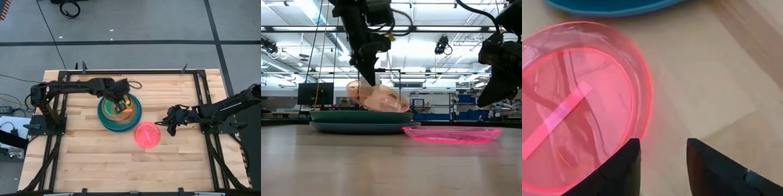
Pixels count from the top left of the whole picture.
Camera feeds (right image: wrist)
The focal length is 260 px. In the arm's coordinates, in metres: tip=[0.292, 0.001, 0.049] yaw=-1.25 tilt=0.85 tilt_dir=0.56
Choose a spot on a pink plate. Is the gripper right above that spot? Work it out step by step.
Pink plate: pixel (557, 110)
Going straight down, the gripper lands at: (683, 173)
Offset right in the picture ≈ -0.096 m
Offset up in the picture ≈ 0.052 m
Picture right, in the arm's axes = (cos(yaw), sin(yaw)) = (cos(-1.25), sin(-1.25)) = (0.315, -0.949)
Picture up, in the arm's axes = (-sin(yaw), cos(yaw)) = (0.949, 0.315)
Move = offset right × picture right + offset up × picture up = -0.096 × (0.315, -0.949) + 0.052 × (0.949, 0.315) = (0.019, 0.107) m
Target = tip + move = (0.292, 0.001) + (0.019, 0.107) = (0.311, 0.108) m
Distance to move = √(0.019² + 0.107²) = 0.109 m
Lined up (within 0.02 m)? 0.109 ≥ 0.02, so no
